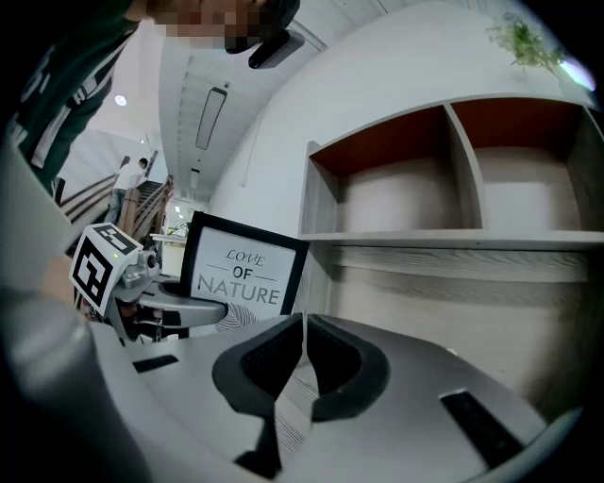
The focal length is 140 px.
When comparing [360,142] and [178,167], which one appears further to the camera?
[178,167]

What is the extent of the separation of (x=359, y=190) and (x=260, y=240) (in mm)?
309

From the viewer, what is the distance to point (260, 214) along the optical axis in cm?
81.0

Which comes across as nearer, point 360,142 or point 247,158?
point 360,142

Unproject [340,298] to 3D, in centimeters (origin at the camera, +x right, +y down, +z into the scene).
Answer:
(9.5, 14.7, 35.5)

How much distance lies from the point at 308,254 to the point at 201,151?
3.062 m

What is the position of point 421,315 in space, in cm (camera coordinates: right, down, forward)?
(22.8, 14.2, 21.3)

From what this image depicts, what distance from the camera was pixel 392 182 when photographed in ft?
0.975

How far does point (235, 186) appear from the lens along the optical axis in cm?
146.4

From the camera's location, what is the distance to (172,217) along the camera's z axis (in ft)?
11.847

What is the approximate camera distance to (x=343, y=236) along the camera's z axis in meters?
0.231

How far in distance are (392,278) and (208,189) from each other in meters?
4.311

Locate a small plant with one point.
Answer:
(524, 39)

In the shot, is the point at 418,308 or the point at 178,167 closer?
the point at 418,308

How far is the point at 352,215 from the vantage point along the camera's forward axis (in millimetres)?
367

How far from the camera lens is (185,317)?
13.5 centimetres

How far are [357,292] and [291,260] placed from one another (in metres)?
0.219

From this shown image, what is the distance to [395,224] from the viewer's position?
28.3cm
